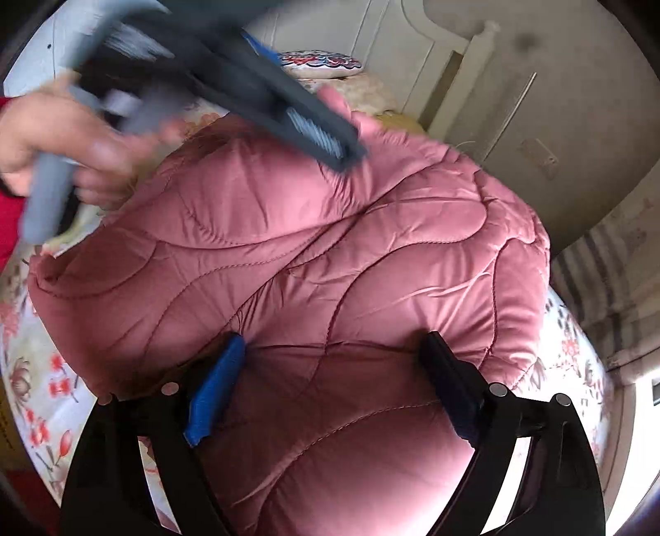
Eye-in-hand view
**Question:** Give a pixel on the jacket, and its distance along the optical axis in centimeters. If something is missing from the image, reply 'absent'.
**Answer:** 330,247, 12.3 cm

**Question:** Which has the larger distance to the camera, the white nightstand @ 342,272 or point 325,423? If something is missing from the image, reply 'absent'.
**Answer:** absent

**Question:** Can you tell how far point 412,65 is from the camera?
**Answer:** 71.0 cm.

